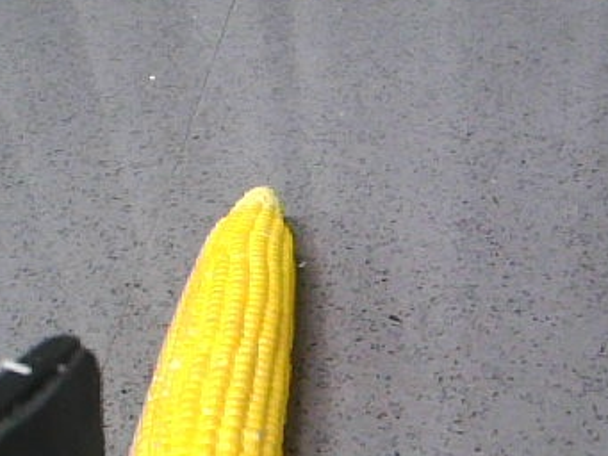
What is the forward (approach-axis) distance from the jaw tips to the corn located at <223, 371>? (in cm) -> 16.4cm
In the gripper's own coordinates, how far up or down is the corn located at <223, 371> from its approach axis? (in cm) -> down by 11.0cm
